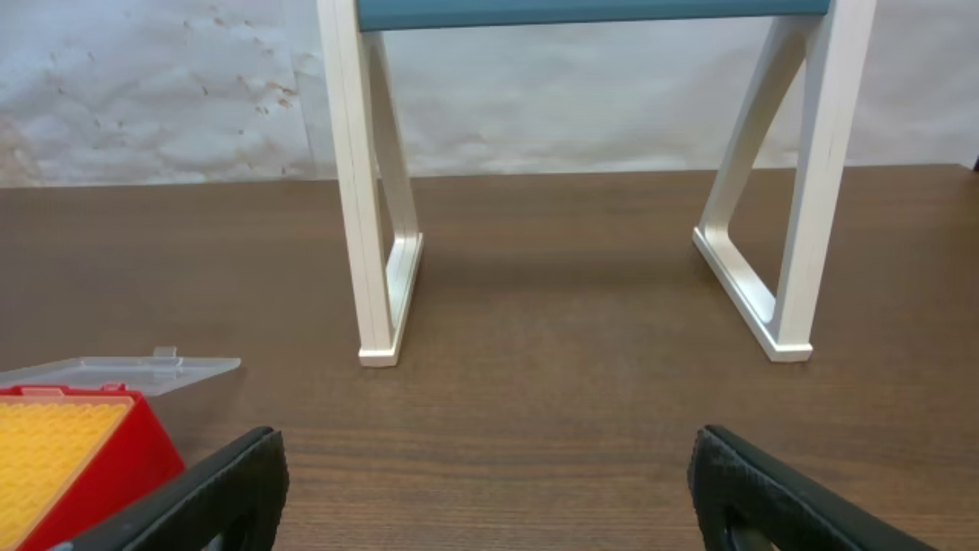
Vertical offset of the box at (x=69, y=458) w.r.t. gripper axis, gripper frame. 11.1 cm down
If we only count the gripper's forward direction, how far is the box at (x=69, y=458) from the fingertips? 8.9 cm
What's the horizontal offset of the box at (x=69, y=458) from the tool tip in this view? 19.8 cm to the left
